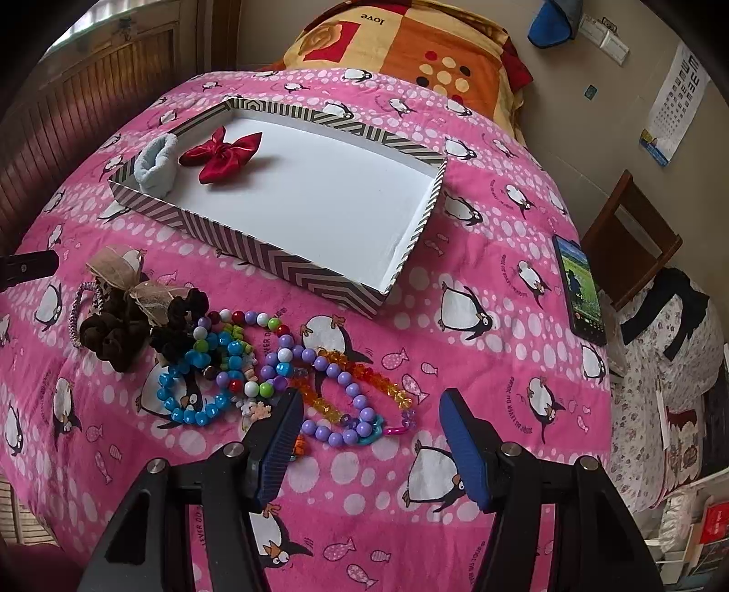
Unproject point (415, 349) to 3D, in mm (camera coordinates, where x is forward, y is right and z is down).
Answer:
(206, 36, 20)

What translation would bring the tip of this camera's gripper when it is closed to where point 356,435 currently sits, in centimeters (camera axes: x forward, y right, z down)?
(3.3, -0.7, 3.2)

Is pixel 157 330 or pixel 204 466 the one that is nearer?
pixel 204 466

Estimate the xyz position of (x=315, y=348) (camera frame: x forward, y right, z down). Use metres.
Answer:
(0.189, -0.035, 0.017)

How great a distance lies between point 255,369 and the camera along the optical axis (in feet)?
0.568

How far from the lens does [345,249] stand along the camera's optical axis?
231mm

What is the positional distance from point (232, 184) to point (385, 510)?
1.031 ft

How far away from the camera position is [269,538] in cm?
12.6

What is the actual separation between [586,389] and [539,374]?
0.265 ft

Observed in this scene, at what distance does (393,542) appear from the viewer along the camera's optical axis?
0.140 meters

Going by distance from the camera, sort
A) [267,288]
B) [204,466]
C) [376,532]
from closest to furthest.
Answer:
[204,466] < [376,532] < [267,288]

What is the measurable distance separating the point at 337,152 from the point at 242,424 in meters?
0.305

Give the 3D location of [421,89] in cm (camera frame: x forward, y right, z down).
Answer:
(37.0, 9.8, -42.1)

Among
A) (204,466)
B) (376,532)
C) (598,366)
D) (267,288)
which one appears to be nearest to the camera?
(204,466)

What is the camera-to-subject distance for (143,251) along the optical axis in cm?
18.8

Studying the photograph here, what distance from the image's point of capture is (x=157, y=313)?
15.0 cm

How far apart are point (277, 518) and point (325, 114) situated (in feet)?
1.340

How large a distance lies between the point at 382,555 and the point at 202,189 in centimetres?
35.3

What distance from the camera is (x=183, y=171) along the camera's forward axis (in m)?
0.236

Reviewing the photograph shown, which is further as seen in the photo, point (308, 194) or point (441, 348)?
point (308, 194)

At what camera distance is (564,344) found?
0.246 m

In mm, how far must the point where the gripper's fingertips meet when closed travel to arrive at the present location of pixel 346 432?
47

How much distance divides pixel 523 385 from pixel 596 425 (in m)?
0.123

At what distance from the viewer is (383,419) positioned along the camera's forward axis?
0.177m

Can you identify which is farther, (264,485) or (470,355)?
(470,355)

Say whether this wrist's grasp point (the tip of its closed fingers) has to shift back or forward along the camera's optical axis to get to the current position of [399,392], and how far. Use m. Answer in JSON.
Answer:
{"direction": "forward", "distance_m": 0.053}

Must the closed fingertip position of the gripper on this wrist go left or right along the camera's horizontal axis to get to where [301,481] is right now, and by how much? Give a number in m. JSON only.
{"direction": "left", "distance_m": 0.041}
